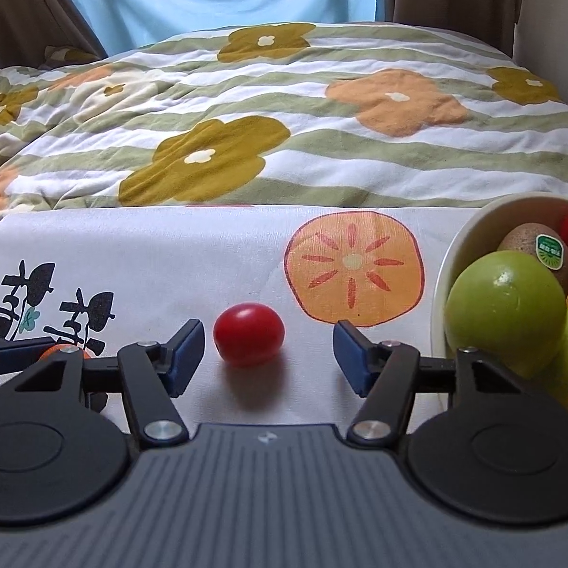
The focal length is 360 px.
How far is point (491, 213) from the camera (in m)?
0.166
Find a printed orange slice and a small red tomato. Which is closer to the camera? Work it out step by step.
Printed orange slice: pixel (352, 268), depth ≈ 19.9 cm
Small red tomato: pixel (248, 333), depth ≈ 15.8 cm
Comparison: 15.8 < 19.9
Closer: small red tomato
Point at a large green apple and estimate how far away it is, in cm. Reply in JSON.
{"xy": [506, 305], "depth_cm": 10.6}
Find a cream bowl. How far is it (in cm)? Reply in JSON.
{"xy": [449, 255], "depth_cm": 15.4}
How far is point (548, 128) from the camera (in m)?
0.520
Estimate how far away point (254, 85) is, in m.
0.741
